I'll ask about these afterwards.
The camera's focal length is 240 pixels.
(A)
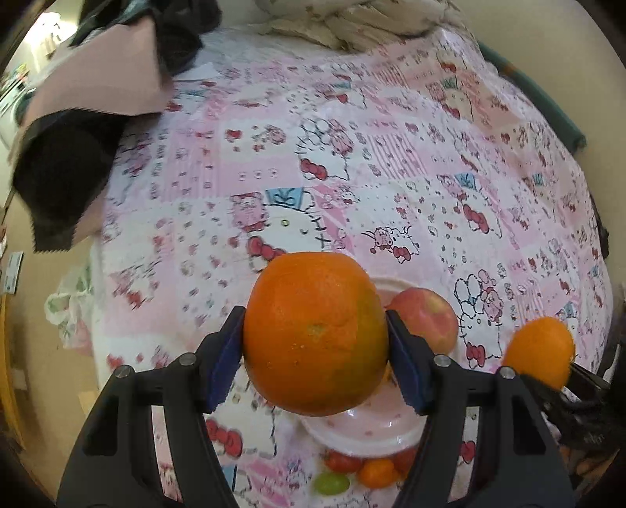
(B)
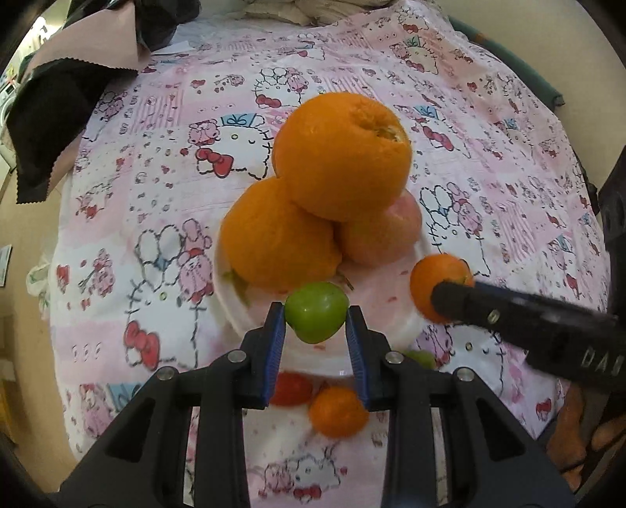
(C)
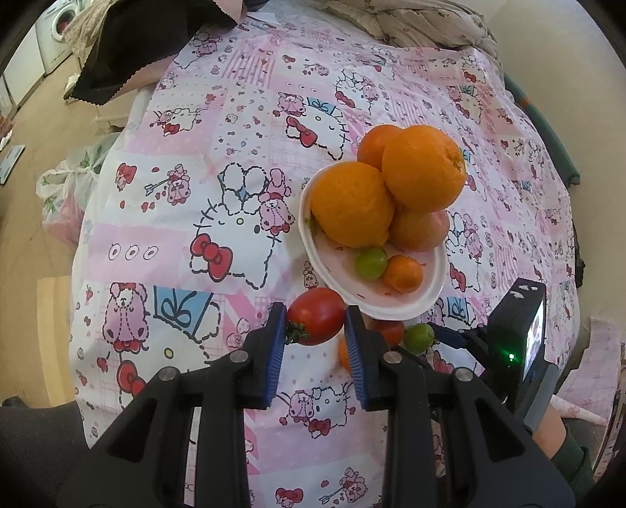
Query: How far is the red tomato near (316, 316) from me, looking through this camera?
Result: Roughly 4.7 in.
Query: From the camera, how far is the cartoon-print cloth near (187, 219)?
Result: Its depth is about 8.2 in.
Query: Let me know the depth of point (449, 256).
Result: Roughly 12.7 in from the viewpoint.
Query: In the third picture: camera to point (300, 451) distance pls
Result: I'd estimate 6.3 in.
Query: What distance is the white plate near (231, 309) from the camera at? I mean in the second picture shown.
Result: 6.6 in or so.
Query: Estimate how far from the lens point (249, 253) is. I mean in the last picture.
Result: About 8.4 in.
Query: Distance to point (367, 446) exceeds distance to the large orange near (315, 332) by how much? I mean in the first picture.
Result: Just about 3.7 in.
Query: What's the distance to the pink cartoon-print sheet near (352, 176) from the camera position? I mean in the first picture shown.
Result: About 13.6 in.
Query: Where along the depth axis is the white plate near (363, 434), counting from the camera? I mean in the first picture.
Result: I'd estimate 7.5 in.
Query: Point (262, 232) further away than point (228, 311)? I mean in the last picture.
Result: yes
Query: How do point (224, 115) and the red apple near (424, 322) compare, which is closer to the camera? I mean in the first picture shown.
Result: The red apple near (424, 322) is nearer the lens.
